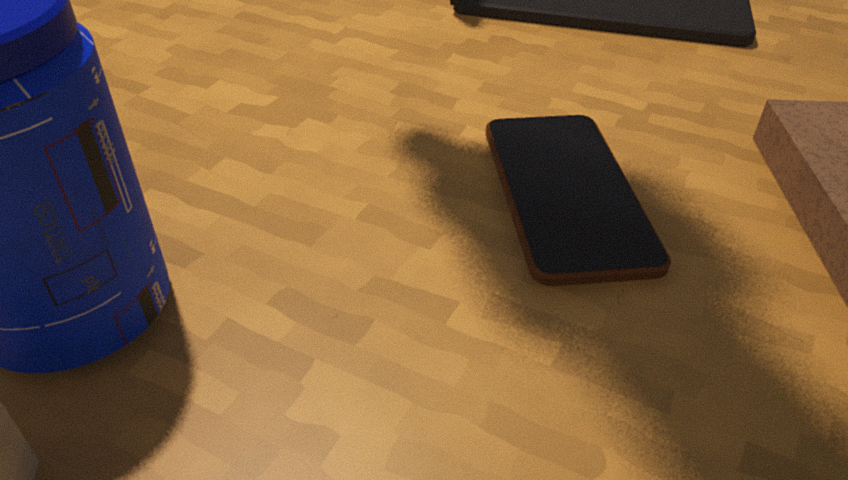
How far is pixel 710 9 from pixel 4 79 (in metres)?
0.528

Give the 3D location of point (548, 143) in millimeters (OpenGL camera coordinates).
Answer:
(76, 59, -428)

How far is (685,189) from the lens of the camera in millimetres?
407

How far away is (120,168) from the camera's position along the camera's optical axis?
0.910ft

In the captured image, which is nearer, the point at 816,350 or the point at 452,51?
the point at 816,350

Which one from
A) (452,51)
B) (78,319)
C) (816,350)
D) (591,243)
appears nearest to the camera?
(78,319)

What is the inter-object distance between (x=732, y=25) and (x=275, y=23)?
36.7 cm

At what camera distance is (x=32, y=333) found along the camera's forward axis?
28.0 cm

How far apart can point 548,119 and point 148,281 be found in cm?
26.4

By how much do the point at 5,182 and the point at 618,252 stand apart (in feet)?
0.880

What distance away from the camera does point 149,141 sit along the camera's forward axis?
0.441 meters

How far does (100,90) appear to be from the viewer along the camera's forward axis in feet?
0.854

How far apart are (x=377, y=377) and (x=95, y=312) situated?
12.0 cm

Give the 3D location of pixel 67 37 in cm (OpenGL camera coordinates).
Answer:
(-12.4, 7.0, -24.2)

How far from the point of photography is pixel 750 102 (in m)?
0.484

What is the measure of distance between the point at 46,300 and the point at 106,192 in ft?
0.159

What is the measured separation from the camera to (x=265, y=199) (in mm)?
397

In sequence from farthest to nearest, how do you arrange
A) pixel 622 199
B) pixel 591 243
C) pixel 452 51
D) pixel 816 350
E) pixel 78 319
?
pixel 452 51 → pixel 622 199 → pixel 591 243 → pixel 816 350 → pixel 78 319

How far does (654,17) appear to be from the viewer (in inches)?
22.10

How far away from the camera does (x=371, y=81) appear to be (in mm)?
502

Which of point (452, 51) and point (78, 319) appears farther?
point (452, 51)

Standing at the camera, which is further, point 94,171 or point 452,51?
point 452,51

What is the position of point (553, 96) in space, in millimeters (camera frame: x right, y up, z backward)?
(91, 100, -488)
